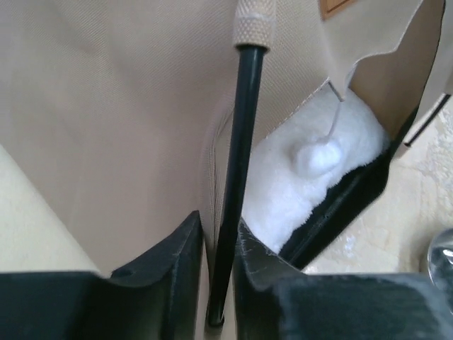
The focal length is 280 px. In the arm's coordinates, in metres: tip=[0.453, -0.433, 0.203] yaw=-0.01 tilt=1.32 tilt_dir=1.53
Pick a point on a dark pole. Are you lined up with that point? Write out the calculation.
Dark pole: pixel (237, 177)
Going straight down, the gripper lands at: (215, 217)
Gap right in the image ≈ 0.002 m
Gap up in the image ≈ -0.007 m, ignoring height (the point only appears above the landing spot because of the viewpoint)
Image right, in the arm's axes = (cos(yaw), sin(yaw)) = (cos(-0.01), sin(-0.01)) = (1.000, -0.010)
Image up, in the arm's axes = (-sin(yaw), cos(yaw)) = (0.010, 1.000)
Move = gap right * image right + gap up * image up = 0.002 * (1.000, -0.010) + (-0.007) * (0.010, 1.000) = (0.002, -0.007) m
Goal = tip + move = (0.453, -0.433) + (0.002, -0.007) = (0.455, -0.440) m
Length of the move = sqrt(0.002^2 + (-0.007)^2) = 0.007 m
Lined up (within 0.02 m)? 0.007 < 0.02, so yes
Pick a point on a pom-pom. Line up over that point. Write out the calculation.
Pom-pom: pixel (316, 157)
Going straight down, the gripper lands at: (215, 217)
Gap right in the image ≈ 0.089 m
Gap up in the image ≈ 0.073 m
Image right, in the arm's axes = (cos(yaw), sin(yaw)) = (cos(-0.01), sin(-0.01)) = (1.000, -0.010)
Image up, in the arm's axes = (-sin(yaw), cos(yaw)) = (0.010, 1.000)
Move = gap right * image right + gap up * image up = 0.089 * (1.000, -0.010) + 0.073 * (0.010, 1.000) = (0.090, 0.072) m
Goal = tip + move = (0.453, -0.433) + (0.090, 0.072) = (0.543, -0.361) m
Length of the move = sqrt(0.090^2 + 0.072^2) = 0.115 m
Lined up before the move (within 0.02 m)? 0.115 >= 0.02, so no
